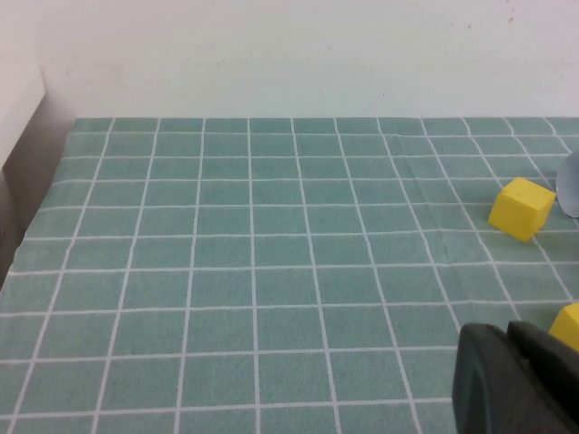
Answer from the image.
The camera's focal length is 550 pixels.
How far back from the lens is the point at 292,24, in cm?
It's about 60.5 cm away.
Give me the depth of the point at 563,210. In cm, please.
It's about 54.3 cm away.
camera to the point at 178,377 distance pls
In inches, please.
It's 14.8 in away.
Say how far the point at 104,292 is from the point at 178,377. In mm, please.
About 104 mm.
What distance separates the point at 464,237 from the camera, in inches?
Roughly 19.9 in from the viewpoint.
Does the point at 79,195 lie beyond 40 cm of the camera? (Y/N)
Y
